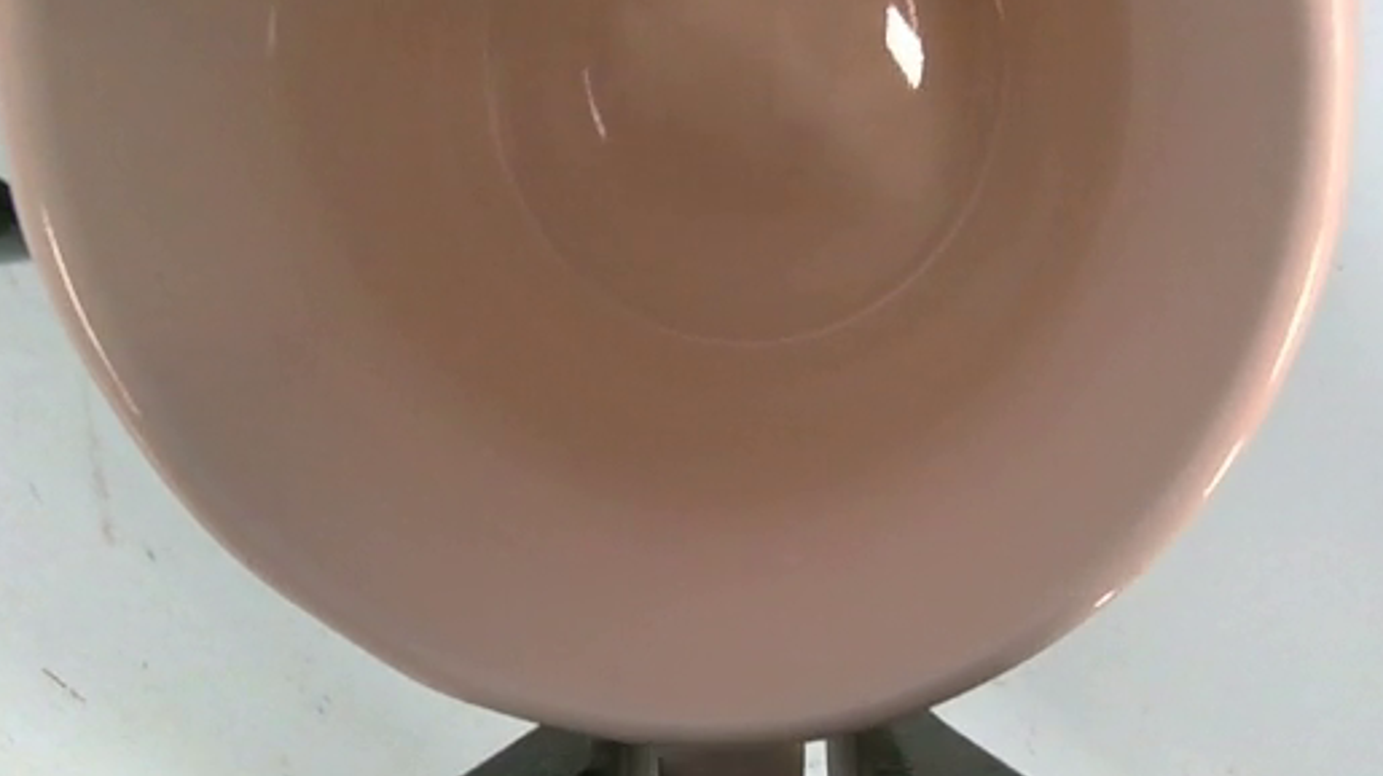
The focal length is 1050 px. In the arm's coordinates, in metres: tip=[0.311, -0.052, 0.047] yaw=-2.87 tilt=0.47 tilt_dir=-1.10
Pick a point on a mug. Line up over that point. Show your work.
Mug: pixel (696, 310)
Spot straight below the gripper: (744, 657)
Offset right in the picture: about -0.006 m
Offset up in the picture: about 0.047 m
Picture right, in the arm's axes = (cos(yaw), sin(yaw)) = (cos(-2.87), sin(-2.87)) = (-0.963, -0.268)
Picture up, in the arm's axes = (-sin(yaw), cos(yaw)) = (0.268, -0.963)
Move = offset right * picture right + offset up * picture up = -0.006 * (-0.963, -0.268) + 0.047 * (0.268, -0.963) = (0.018, -0.044) m
New position = tip + move = (0.311, -0.052) + (0.018, -0.044) = (0.329, -0.096) m
Distance to move = sqrt(0.018^2 + (-0.044)^2) = 0.048 m
Lined up already (within 0.02 m)? 0.048 >= 0.02, so no
